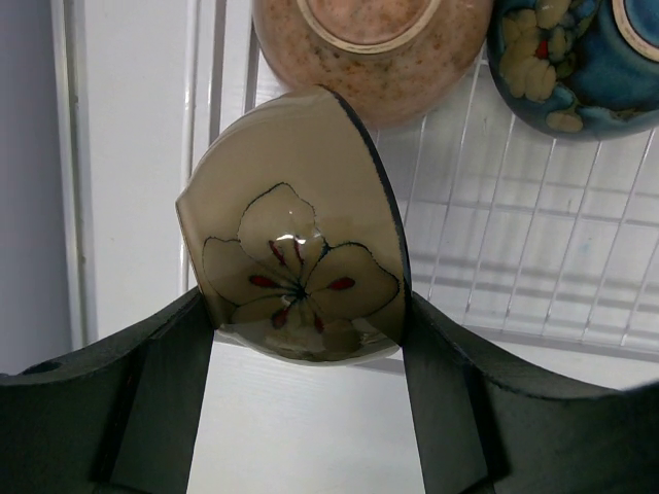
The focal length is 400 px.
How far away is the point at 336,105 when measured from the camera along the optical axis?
122 millimetres

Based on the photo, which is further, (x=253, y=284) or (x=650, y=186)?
(x=650, y=186)

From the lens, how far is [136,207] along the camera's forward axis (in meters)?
0.329

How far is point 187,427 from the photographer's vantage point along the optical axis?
11.1 centimetres

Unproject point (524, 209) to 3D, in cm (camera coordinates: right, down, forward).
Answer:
(14.5, -3.0, 29.5)

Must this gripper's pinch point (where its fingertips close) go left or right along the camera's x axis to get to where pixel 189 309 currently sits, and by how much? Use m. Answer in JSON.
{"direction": "left", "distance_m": 0.034}

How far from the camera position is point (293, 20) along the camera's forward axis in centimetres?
18.2

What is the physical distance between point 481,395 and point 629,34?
0.581ft

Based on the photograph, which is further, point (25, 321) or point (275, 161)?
point (25, 321)

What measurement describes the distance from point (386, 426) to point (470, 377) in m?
0.314

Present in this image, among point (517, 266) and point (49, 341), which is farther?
point (49, 341)

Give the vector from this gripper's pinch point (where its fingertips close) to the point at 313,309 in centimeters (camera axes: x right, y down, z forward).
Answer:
(0.2, 0.0, -3.1)

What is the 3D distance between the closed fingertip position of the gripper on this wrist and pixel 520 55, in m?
0.161

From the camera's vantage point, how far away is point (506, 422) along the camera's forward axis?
0.198ft

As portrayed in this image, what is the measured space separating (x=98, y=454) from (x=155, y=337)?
30 millimetres

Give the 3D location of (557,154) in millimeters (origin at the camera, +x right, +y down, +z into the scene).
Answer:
(163, -67, 283)

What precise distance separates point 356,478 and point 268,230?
1.141 ft

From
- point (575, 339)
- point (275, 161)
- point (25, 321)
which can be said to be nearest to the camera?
point (275, 161)

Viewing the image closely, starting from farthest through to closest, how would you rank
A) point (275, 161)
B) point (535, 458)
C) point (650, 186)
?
point (650, 186) → point (275, 161) → point (535, 458)

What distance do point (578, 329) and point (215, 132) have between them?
0.321 m

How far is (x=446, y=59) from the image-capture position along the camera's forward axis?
19.0 cm

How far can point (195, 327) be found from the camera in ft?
0.384

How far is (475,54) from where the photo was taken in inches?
8.08

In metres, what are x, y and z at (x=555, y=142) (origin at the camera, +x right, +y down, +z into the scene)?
(0.160, -0.075, 0.281)

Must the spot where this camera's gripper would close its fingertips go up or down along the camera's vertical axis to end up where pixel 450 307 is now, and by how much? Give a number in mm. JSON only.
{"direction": "down", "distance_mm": 28}

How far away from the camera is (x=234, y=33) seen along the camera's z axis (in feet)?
0.931

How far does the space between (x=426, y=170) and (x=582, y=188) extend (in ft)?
0.367
